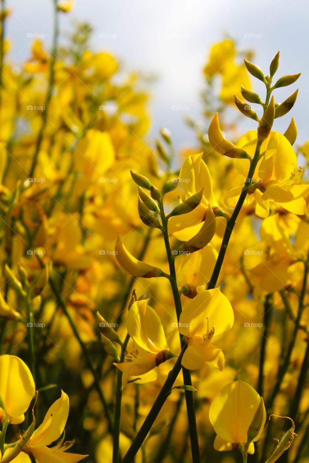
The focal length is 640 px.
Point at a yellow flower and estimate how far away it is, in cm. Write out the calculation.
Location: (144, 341)
Opposite edges: (141, 374), (147, 300)
Apparent size = √((147 - 141)² + (374 - 300)²) = 74 px
Physical size ≈ 2.1 cm
Distance = focal length × physical size / apparent size = 640 × 2.1 / 74 = 18.2 cm
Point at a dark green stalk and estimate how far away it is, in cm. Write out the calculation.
Location: (264, 339)
Opposite edges: (259, 394), (269, 294)
Apparent size = √((269 - 259)² + (394 - 294)²) = 100 px
Physical size ≈ 4.2 cm
Distance = focal length × physical size / apparent size = 640 × 4.2 / 100 = 26.9 cm
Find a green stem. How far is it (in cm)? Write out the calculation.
Location: (84, 351)
Opposite edges: (38, 255), (112, 432)
Apparent size = √((112 - 38)² + (432 - 255)²) = 192 px
Physical size ≈ 7.4 cm
Distance = focal length × physical size / apparent size = 640 × 7.4 / 192 = 24.7 cm
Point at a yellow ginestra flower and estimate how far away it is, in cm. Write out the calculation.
Location: (191, 187)
Opposite edges: (188, 240), (200, 153)
Apparent size = √((200 - 188)² + (240 - 153)²) = 88 px
Physical size ≈ 2.7 cm
Distance = focal length × physical size / apparent size = 640 × 2.7 / 88 = 19.6 cm
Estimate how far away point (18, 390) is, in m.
0.182
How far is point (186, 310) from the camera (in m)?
0.168
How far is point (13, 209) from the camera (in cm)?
29.2
